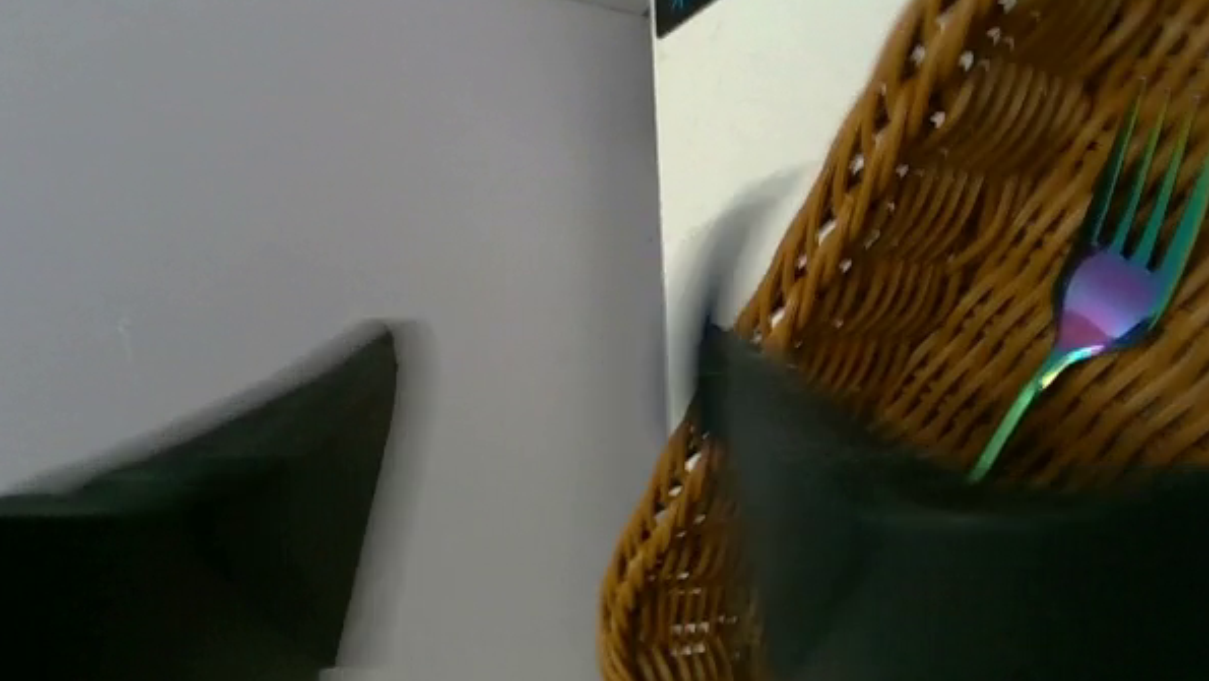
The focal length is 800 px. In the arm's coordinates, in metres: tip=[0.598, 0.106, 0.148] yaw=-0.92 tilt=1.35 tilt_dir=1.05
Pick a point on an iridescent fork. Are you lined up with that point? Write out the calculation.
Iridescent fork: pixel (1112, 297)
Spot straight below the gripper: (972, 366)
Error right in the picture ≈ 0.039 m
Error up in the picture ≈ 0.012 m
Picture right, in the arm's axes = (cos(yaw), sin(yaw)) = (cos(-0.92), sin(-0.92)) = (0.606, -0.796)
Picture up, in the arm's axes = (-sin(yaw), cos(yaw)) = (0.796, 0.606)
Move = error right × picture right + error up × picture up = 0.039 × (0.606, -0.796) + 0.012 × (0.796, 0.606) = (0.033, -0.024) m
Goal = tip + move = (0.598, 0.106) + (0.033, -0.024) = (0.631, 0.082) m
Length of the move = √(0.033² + (-0.024)²) = 0.041 m
Lined up (within 0.02 m)? 0.041 ≥ 0.02, so no
